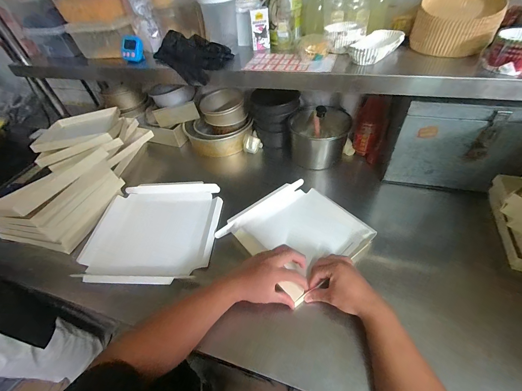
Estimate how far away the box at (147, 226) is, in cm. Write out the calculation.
Edges: (83, 246), (212, 246)
True span: about 35.7 cm
Apparent span = 212 - 83 = 129 px
Focal length: about 240 px
Distance = focal length * true span / apparent span = 240 * 35.7 / 129 = 66.4 cm
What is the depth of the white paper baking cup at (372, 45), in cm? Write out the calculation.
Edges: (352, 61), (403, 31)
True span: about 13.1 cm
Apparent span = sqrt((403 - 352)^2 + (61 - 31)^2) = 59 px
Distance = focal length * true span / apparent span = 240 * 13.1 / 59 = 53.3 cm
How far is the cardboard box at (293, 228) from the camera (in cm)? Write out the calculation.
Edges: (273, 191), (356, 260)
True span: about 27.3 cm
Apparent span = sqrt((356 - 273)^2 + (260 - 191)^2) = 108 px
Distance = focal length * true span / apparent span = 240 * 27.3 / 108 = 60.7 cm
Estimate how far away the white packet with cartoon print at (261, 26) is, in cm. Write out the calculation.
Edges: (258, 8), (261, 51)
True span: about 11.2 cm
Apparent span = sqrt((261 - 258)^2 + (51 - 8)^2) = 43 px
Distance = focal length * true span / apparent span = 240 * 11.2 / 43 = 62.5 cm
